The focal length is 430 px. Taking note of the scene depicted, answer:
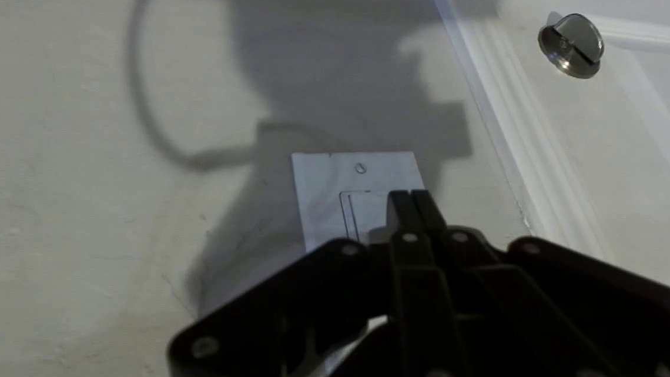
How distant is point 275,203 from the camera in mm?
232

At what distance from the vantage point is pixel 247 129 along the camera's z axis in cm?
24.8

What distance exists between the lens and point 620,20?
45.5 cm

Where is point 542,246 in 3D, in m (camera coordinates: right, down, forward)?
(0.058, 0.016, 0.120)

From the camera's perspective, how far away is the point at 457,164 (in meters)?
0.280

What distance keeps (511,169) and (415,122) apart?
0.071 meters

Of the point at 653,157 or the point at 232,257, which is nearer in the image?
the point at 232,257

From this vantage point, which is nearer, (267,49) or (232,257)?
(232,257)

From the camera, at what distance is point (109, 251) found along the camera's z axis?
0.650 feet

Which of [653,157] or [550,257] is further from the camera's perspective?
[653,157]

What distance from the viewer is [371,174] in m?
0.256

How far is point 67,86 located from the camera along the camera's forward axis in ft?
0.753

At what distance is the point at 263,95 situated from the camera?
0.262 m

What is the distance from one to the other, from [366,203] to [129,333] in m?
0.133

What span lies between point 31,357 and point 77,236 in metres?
0.051

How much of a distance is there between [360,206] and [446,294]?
0.492 feet

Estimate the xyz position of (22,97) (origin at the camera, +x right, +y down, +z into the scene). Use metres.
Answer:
(-0.159, -0.047, 0.220)

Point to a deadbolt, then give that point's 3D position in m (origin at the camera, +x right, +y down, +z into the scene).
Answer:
(573, 46), at (0.213, -0.127, 0.382)
